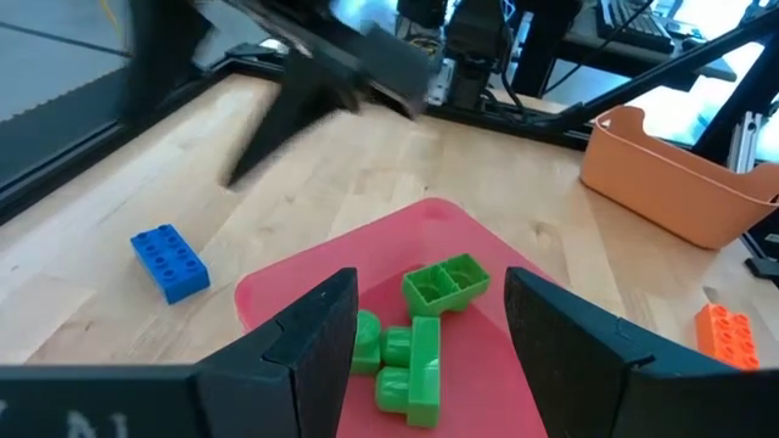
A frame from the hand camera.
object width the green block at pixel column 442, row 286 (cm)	4
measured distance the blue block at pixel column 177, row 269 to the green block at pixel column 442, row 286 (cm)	20
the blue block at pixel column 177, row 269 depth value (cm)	29
